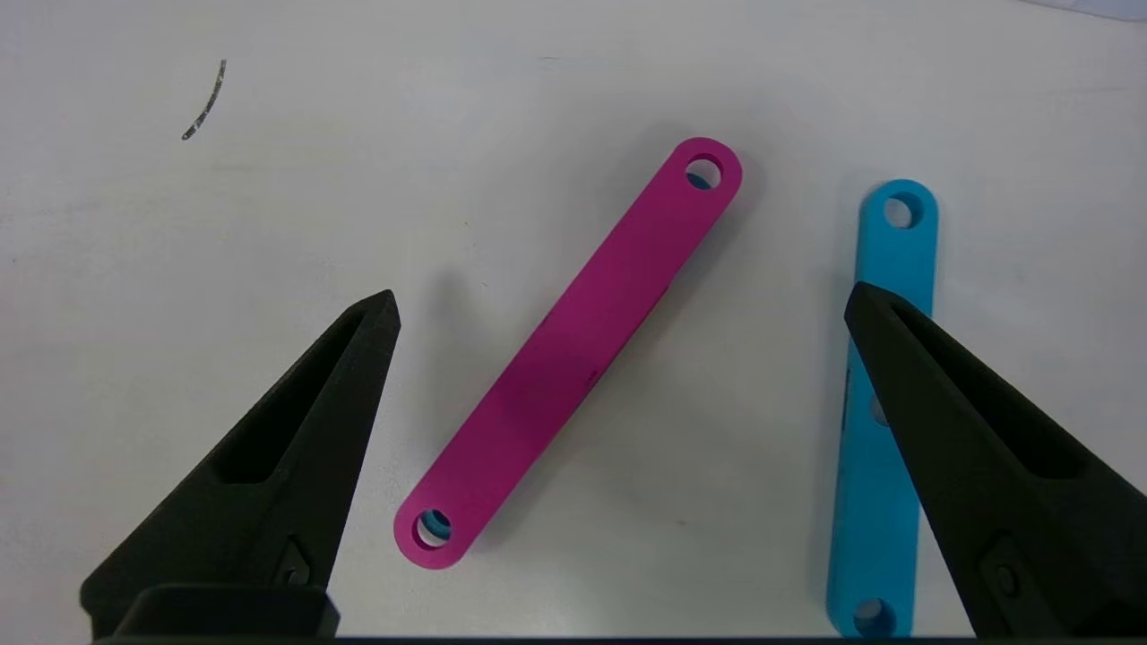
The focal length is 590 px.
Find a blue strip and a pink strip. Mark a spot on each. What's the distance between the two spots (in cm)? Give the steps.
Blue strip: pixel (878, 504), depth ~ 13.9 cm
Pink strip: pixel (523, 410), depth ~ 14.2 cm
Gap in the image plane ~ 8.8 cm
Depth gap = 14.2 - 13.9 = 0.3 cm
Distance = sqrt(gap in the image plane**2 + depth gap**2) = sqrt(8.8**2 + 0.3**2) = 8.8 cm
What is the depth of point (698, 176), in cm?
15.7
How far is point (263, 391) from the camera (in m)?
0.16
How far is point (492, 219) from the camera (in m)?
0.16
